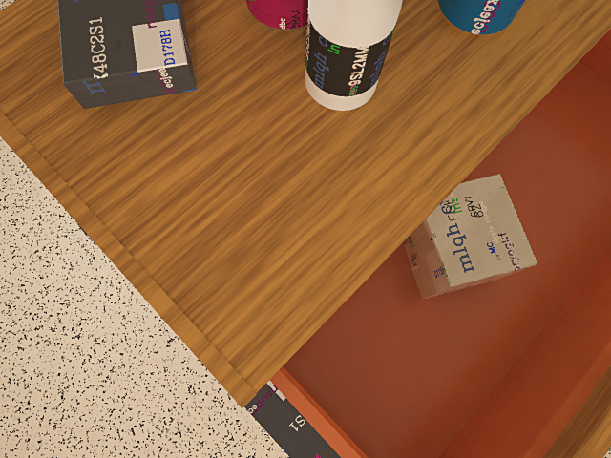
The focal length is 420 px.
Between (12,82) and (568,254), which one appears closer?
(12,82)

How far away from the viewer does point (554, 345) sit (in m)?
0.32

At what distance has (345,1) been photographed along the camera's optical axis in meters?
0.19

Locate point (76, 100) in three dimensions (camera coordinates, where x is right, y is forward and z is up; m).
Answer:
(-0.141, 0.261, 0.079)

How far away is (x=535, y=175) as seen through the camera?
39.6 cm

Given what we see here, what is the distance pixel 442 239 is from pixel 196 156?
0.18 m

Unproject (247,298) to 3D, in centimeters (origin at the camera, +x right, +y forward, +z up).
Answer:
(-3.1, 23.0, -3.8)

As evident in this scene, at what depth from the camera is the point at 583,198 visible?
391 mm

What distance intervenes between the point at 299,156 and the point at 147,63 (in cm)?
10.1

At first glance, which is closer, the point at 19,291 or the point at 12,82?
the point at 12,82

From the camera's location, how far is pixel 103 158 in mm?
251

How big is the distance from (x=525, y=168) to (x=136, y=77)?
342 mm

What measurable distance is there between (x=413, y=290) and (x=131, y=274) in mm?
230

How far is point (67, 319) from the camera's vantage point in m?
1.55

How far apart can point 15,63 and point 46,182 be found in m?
0.09

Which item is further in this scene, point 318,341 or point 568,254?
point 568,254

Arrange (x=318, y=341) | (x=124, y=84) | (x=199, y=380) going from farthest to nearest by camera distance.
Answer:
(x=199, y=380)
(x=318, y=341)
(x=124, y=84)

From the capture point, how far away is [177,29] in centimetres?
24.7

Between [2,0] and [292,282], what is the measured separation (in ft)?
8.08

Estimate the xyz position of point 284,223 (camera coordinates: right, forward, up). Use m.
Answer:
(-0.012, 0.243, 0.003)

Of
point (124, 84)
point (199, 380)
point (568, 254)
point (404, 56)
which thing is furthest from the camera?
point (199, 380)

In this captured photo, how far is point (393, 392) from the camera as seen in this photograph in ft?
1.11

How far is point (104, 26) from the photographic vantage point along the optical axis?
246 mm
